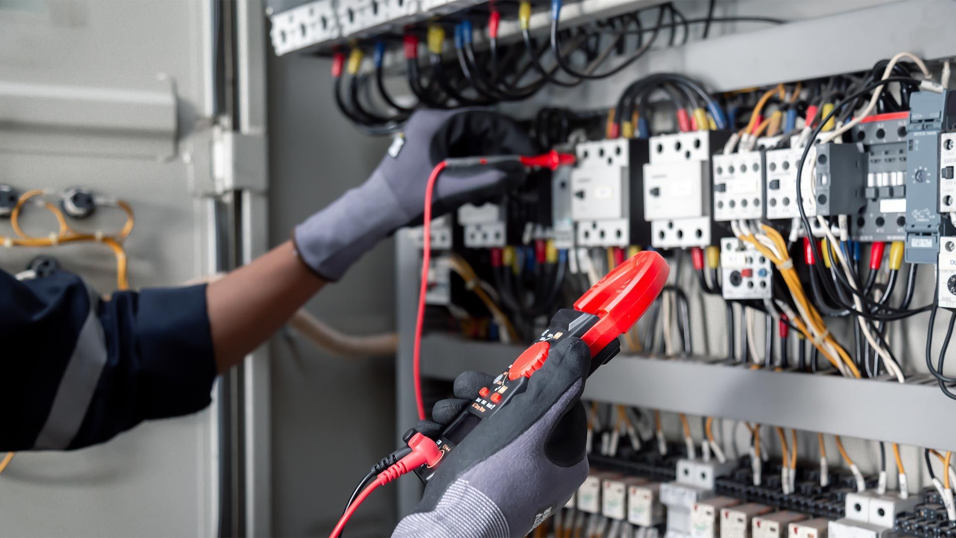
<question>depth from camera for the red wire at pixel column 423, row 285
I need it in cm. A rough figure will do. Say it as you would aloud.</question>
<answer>Eighty-seven centimetres</answer>
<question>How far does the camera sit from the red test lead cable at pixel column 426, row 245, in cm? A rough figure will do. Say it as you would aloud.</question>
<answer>Eighty-five centimetres</answer>
